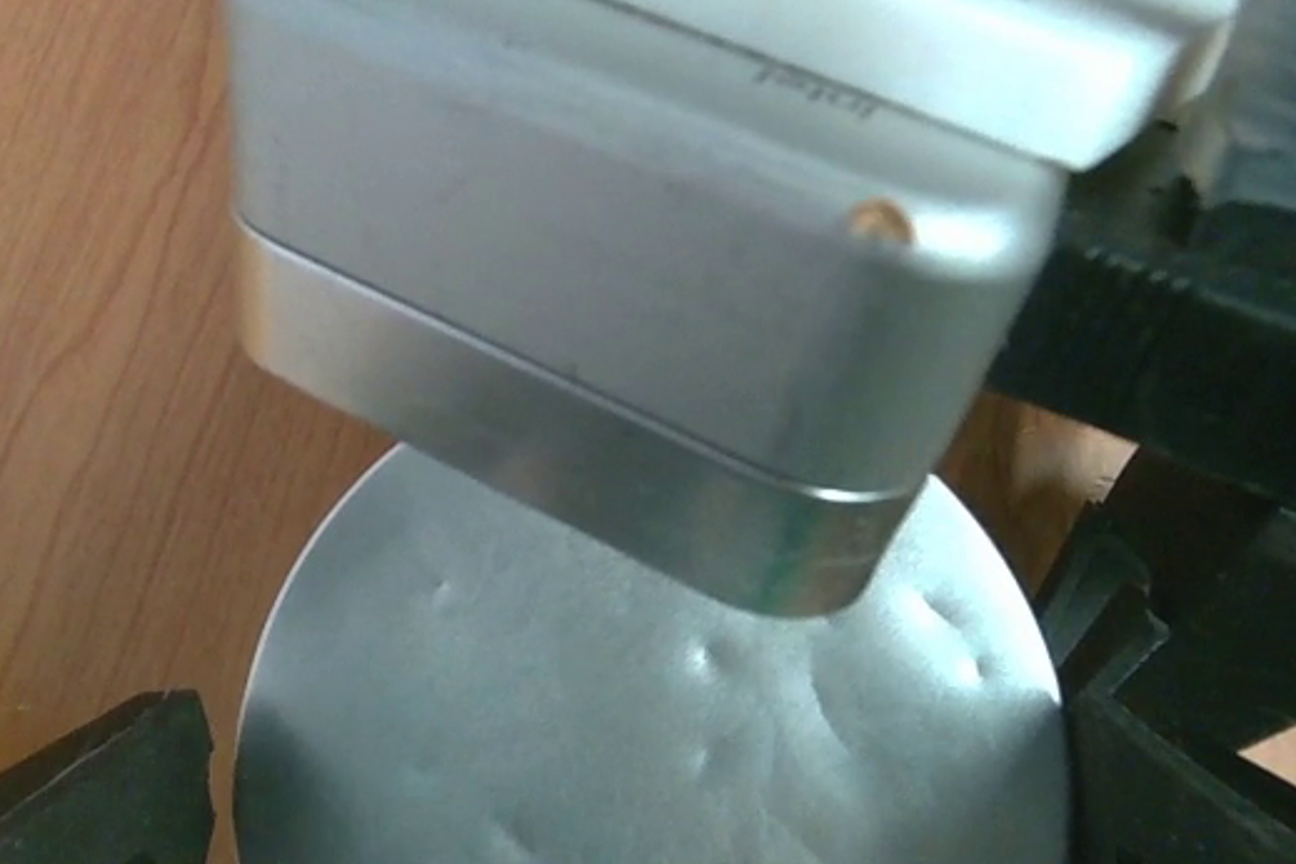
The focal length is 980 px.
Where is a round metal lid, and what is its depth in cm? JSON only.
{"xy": [540, 772], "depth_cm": 9.4}
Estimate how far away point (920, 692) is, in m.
0.10
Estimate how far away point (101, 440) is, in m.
0.18
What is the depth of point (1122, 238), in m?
0.04
